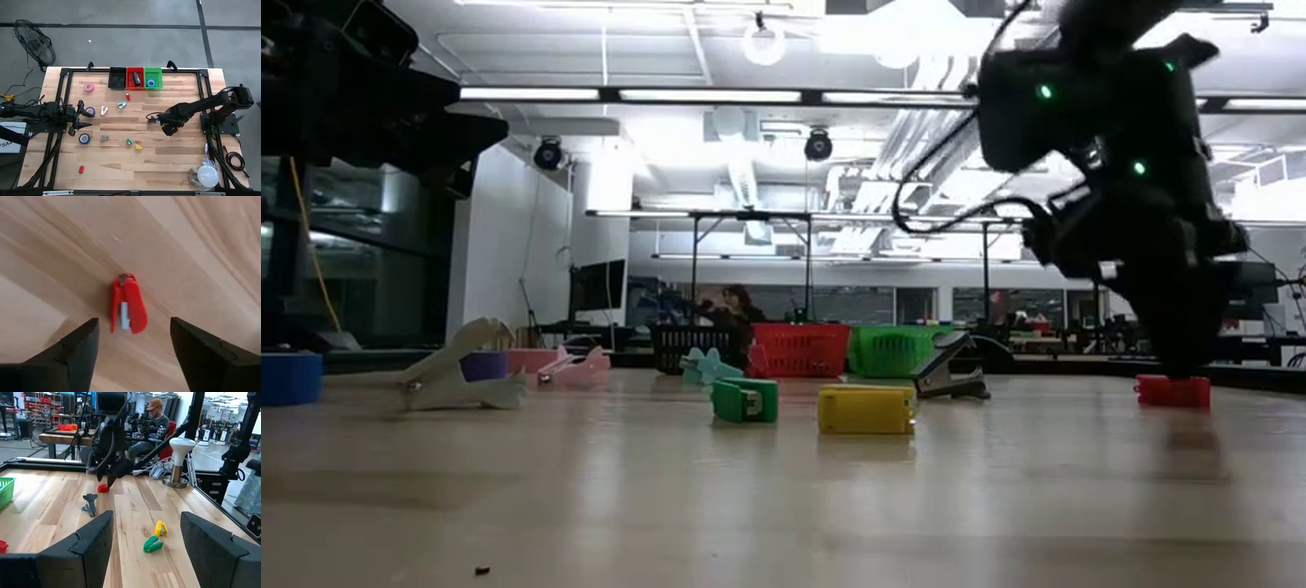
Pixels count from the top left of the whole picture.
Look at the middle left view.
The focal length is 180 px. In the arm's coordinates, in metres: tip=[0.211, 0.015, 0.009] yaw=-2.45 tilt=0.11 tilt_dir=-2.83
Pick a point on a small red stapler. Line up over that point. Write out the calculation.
Small red stapler: pixel (128, 307)
Going straight down, the gripper lands at: (133, 311)
Offset right in the image ≈ -0.003 m
Offset up in the image ≈ 0.003 m
Image right, in the arm's axes = (cos(yaw), sin(yaw)) = (cos(-2.45), sin(-2.45)) = (-0.770, -0.638)
Image up, in the arm's axes = (-sin(yaw), cos(yaw)) = (0.638, -0.770)
Move = offset right · image right + offset up · image up = -0.003 · (-0.770, -0.638) + 0.003 · (0.638, -0.770) = (0.004, 0.000) m
New position = tip + move = (0.211, 0.015) + (0.004, 0.000) = (0.215, 0.015) m
Length of the move = √(0.004² + 0.000²) = 0.004 m
Lined up to begin with (within 0.02 m)? 0.004 < 0.02, so yes
